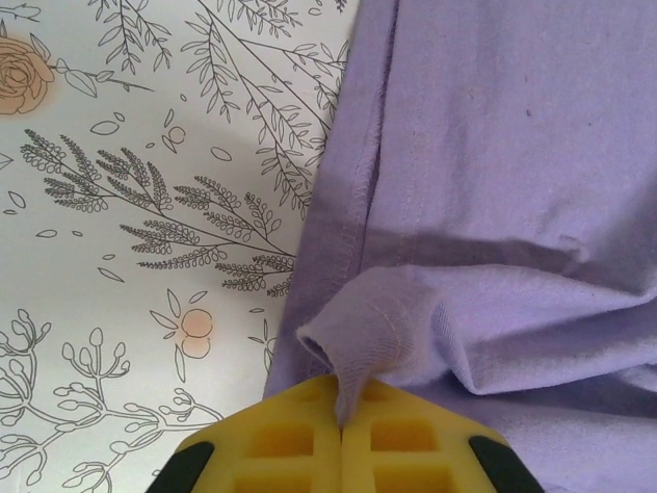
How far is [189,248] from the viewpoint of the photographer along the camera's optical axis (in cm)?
14.4

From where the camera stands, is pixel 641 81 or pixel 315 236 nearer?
pixel 315 236

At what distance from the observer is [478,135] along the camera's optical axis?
17.1 centimetres

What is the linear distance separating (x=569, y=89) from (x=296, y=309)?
160 millimetres

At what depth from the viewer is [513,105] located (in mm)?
177

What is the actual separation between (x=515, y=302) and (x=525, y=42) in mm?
118

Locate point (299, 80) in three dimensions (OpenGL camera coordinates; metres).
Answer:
(-0.011, 0.064, -0.156)

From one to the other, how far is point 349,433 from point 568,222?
157 mm

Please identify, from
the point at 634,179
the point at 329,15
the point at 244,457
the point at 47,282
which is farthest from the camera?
the point at 634,179

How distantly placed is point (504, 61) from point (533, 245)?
82 mm

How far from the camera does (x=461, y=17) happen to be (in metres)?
0.17

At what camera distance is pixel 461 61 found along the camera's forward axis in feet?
0.56

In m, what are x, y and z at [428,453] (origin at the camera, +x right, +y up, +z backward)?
(0.015, -0.031, -0.060)

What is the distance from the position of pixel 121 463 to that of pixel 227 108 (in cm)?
12.9

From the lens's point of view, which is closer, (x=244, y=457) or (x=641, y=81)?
(x=244, y=457)

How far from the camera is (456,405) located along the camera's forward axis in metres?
0.15

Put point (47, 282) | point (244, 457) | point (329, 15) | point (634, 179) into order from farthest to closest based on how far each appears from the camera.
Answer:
point (634, 179) → point (329, 15) → point (47, 282) → point (244, 457)

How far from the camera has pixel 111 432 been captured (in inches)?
5.35

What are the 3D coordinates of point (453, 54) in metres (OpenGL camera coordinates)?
(0.054, 0.082, -0.171)

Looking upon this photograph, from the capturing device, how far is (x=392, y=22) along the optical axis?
6.54 inches

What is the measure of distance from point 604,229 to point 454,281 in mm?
89

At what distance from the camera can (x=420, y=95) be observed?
0.546 ft

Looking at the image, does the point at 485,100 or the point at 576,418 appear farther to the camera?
the point at 485,100
